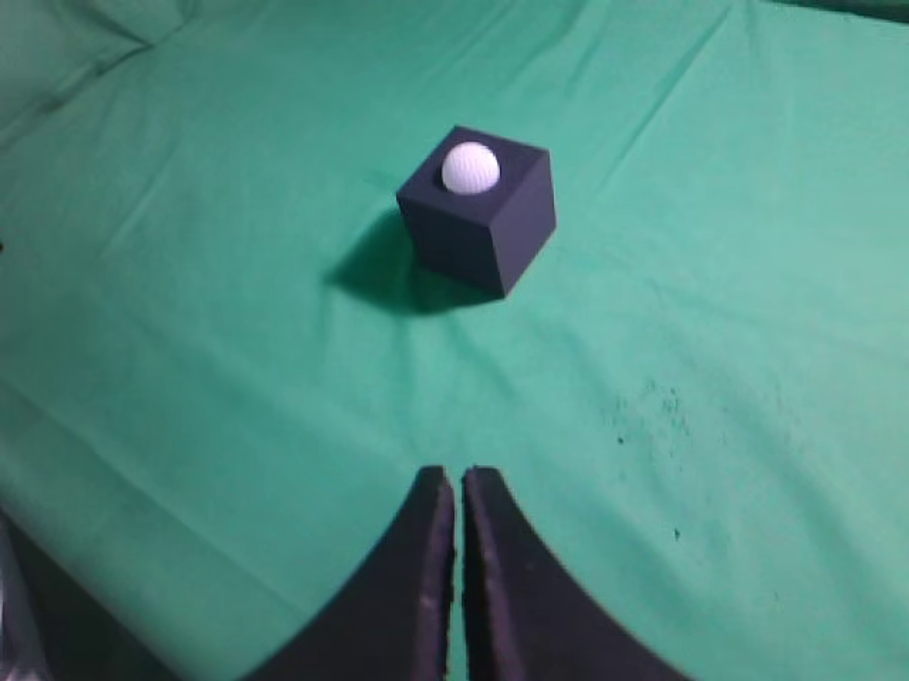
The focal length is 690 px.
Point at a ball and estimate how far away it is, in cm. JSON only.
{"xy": [469, 169], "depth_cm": 46.2}
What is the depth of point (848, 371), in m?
0.428
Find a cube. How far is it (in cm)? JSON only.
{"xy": [483, 219], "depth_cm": 44.8}
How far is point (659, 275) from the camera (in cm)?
49.7
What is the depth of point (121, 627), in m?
0.430
